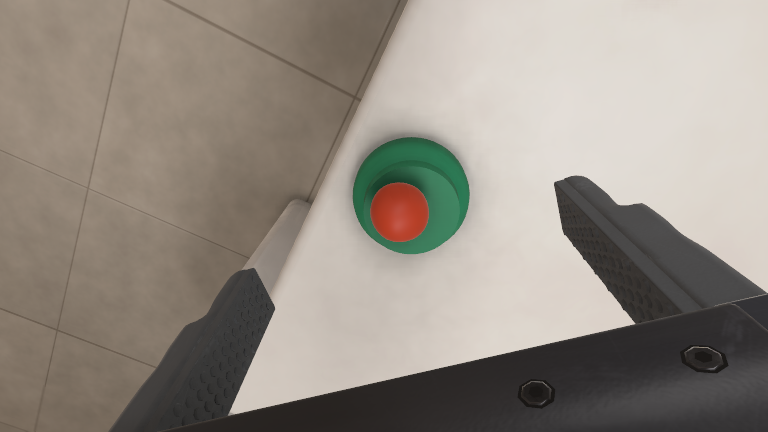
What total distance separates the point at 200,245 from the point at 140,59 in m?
0.551

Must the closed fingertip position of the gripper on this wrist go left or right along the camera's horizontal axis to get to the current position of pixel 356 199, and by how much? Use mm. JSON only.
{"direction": "left", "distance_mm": 30}

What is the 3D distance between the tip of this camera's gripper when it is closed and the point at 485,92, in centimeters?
22.5

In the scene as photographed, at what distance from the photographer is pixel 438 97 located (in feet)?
1.118

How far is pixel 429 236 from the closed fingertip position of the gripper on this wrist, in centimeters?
19.2

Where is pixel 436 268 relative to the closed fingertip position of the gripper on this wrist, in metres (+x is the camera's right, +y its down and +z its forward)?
(0.043, 0.038, 0.251)

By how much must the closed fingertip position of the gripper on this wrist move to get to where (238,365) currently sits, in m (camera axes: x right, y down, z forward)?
(-0.053, 0.034, -0.022)

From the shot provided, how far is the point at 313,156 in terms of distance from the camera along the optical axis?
1.197 meters

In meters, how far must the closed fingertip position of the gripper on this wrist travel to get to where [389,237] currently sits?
0.151

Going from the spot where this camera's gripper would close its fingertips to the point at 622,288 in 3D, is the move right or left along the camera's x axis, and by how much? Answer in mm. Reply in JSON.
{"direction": "right", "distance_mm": 51}

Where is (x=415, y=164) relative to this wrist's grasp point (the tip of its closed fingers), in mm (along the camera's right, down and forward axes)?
(17, -52, 170)

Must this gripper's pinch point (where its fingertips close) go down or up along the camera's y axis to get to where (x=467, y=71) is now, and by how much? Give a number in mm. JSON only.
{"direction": "up", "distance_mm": 125}

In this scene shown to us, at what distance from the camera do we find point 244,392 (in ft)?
1.585

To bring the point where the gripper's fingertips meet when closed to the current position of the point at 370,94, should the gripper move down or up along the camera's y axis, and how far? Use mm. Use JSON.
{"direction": "up", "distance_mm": 111}

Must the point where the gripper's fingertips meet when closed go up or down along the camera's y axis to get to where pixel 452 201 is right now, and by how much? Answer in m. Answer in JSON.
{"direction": "up", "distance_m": 0.024}

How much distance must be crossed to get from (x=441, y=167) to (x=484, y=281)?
13.6cm

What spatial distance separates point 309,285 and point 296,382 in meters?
0.131

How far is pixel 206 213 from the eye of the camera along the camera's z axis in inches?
50.58

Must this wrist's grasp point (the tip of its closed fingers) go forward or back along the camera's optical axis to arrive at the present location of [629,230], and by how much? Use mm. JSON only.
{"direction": "back", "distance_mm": 53}

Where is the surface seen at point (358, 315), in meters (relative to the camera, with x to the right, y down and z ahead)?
(-0.026, 0.101, 0.432)
